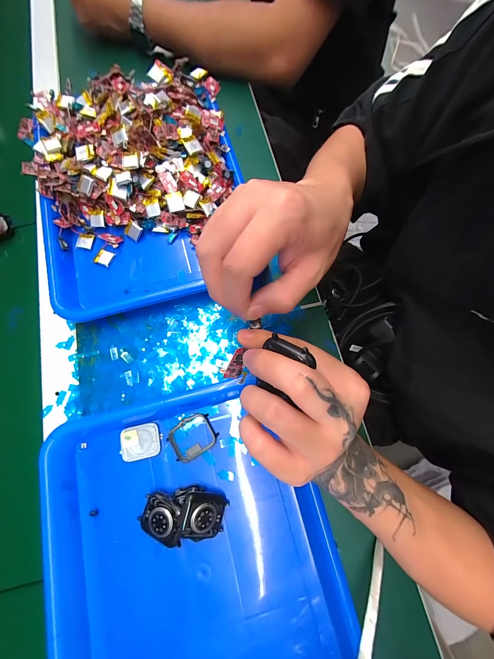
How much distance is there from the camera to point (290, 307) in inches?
6.66

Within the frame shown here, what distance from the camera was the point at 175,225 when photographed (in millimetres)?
319

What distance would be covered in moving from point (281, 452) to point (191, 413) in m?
0.15

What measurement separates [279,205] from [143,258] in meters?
0.24

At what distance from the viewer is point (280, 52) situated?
1.191 feet

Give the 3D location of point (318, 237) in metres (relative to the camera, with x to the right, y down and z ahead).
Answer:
(0.044, -0.057, 0.160)

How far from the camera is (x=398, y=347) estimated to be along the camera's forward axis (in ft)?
1.07

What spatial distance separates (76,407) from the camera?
10.89 inches

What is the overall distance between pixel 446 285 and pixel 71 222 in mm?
435

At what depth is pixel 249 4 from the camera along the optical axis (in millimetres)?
346

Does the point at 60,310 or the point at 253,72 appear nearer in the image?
the point at 60,310

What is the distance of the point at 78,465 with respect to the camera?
10.02 inches

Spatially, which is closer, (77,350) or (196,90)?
(77,350)

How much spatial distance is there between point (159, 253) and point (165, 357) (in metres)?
0.14

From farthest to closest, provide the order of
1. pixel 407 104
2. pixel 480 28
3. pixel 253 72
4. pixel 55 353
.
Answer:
1. pixel 253 72
2. pixel 55 353
3. pixel 407 104
4. pixel 480 28

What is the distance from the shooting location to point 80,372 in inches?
11.34

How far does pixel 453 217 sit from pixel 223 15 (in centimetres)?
41.9

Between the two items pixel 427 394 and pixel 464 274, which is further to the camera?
pixel 427 394

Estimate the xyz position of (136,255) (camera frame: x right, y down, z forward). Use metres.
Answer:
(-0.141, -0.093, 0.322)

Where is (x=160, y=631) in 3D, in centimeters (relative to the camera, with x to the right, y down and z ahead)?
(-10.6, 37.1, 30.1)

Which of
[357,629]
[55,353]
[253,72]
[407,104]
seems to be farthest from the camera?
[253,72]

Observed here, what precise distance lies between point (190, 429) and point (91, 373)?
0.13 m

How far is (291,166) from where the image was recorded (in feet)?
2.15
